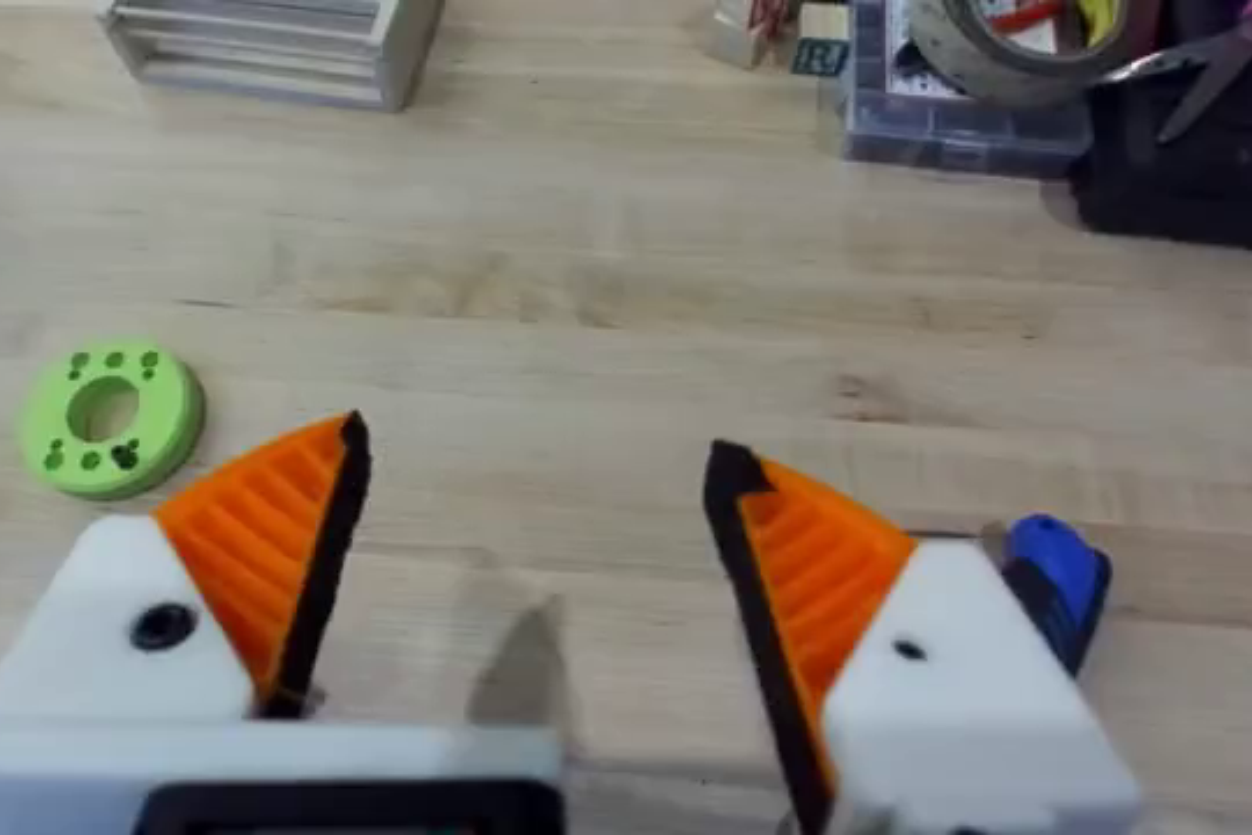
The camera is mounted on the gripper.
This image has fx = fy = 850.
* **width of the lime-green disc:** 9.1 centimetres.
